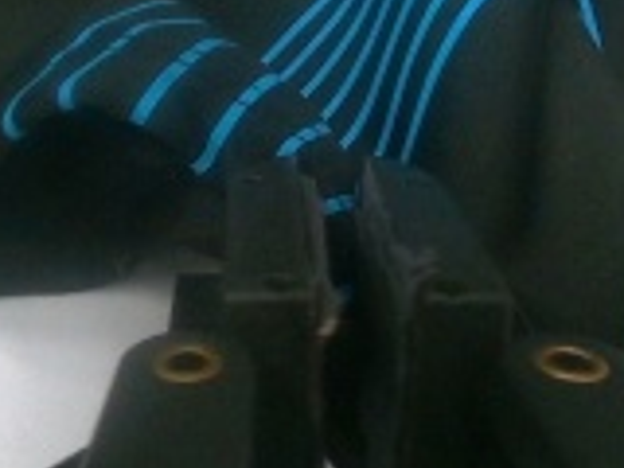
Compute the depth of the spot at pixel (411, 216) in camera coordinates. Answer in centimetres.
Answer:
8.7 centimetres
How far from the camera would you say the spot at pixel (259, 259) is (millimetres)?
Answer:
82 millimetres
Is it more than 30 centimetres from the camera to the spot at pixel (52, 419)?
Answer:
no
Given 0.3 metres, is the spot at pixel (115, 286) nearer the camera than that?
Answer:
yes
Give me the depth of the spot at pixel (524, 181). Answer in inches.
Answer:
5.0 inches
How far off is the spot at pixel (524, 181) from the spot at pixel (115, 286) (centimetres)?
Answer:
7.9 centimetres
